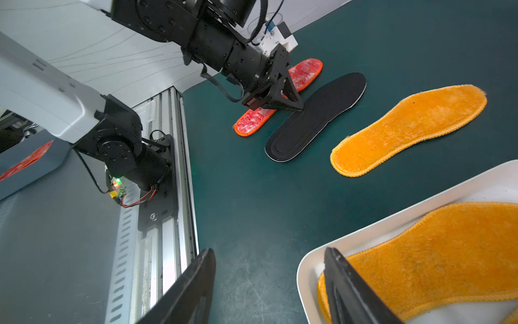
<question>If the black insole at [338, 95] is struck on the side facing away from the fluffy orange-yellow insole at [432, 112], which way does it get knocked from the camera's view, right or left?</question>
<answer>Right</answer>
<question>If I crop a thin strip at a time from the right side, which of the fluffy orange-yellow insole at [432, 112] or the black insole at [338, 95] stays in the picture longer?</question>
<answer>The black insole</answer>
